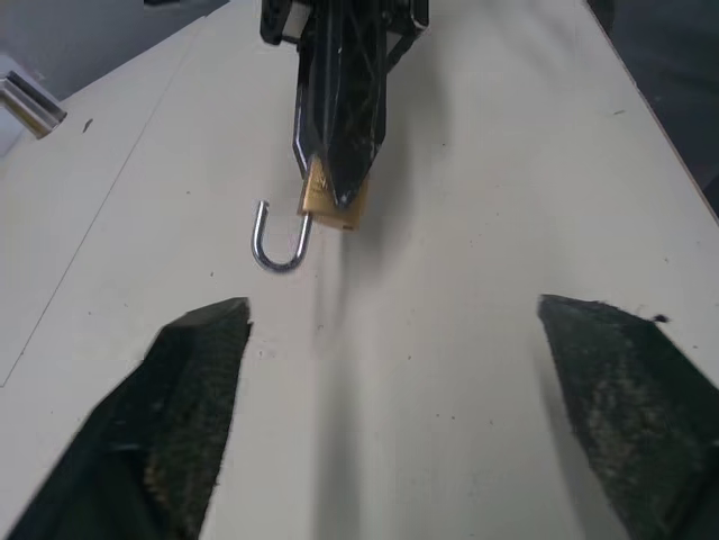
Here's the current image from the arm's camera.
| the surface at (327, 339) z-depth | 180mm |
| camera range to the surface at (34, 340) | 311mm |
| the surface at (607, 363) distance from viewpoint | 74mm |
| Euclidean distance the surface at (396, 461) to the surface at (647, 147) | 140mm |
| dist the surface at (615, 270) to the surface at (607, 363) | 76mm |
